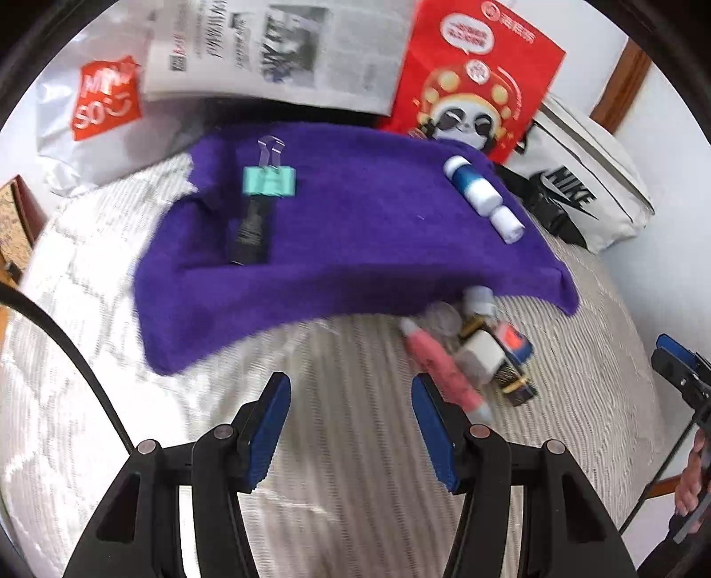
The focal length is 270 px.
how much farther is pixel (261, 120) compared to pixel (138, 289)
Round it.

Relative to the camera, pixel (261, 120) is deeper than pixel (138, 289) by 13 cm.

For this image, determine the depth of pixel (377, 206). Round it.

The z-distance from the camera to pixel (377, 206) is 24 cm.

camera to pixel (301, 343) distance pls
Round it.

Along the camera's viewing axis, pixel (301, 343) is 17 cm out.

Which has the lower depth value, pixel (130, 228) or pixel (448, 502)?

Weighing pixel (130, 228) against pixel (448, 502) for camera distance, the nearer is pixel (448, 502).

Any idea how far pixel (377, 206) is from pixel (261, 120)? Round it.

Going straight from pixel (377, 206) to pixel (261, 120) covers 18 cm.

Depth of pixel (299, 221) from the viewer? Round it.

The distance from the camera to pixel (299, 221) comes out to 21 cm.

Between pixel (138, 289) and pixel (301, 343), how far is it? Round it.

A string stretched from pixel (301, 343) to pixel (138, 289) would measure 11 cm.

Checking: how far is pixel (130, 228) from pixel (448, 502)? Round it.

The segment joining pixel (130, 228) and pixel (448, 502) has a length of 33 cm.

